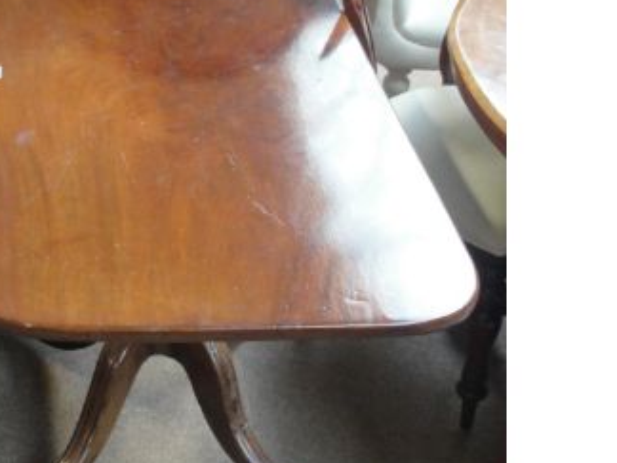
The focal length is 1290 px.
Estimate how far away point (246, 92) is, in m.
2.14
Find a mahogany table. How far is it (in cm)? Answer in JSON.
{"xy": [187, 176], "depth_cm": 196.7}
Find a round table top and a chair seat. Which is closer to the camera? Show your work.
Round table top: at (482, 54), depth ≈ 229.7 cm
Chair seat: at (457, 162), depth ≈ 258.4 cm
Depths: 229.7 < 258.4
Answer: round table top
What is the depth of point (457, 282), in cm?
186.2
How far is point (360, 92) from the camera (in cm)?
216.9
